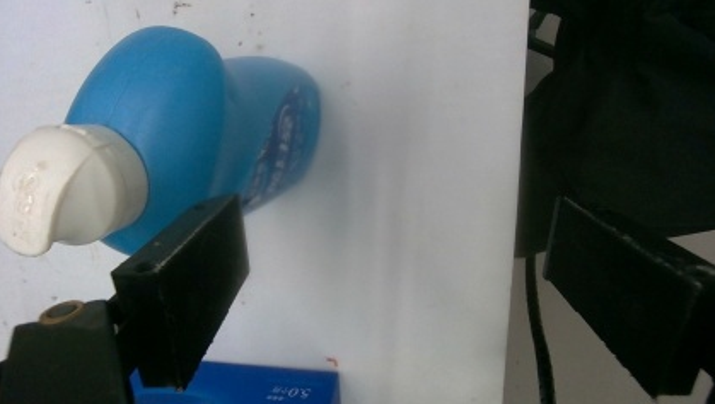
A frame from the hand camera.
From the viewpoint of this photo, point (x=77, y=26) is 28.0 cm away.
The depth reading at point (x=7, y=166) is 9.3 cm.
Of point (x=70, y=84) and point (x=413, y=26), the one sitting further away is point (x=70, y=84).
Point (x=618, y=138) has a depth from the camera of 34.2 cm.
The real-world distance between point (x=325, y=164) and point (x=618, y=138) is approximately 27.6 cm.
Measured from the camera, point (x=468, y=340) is 30.5 cm away.
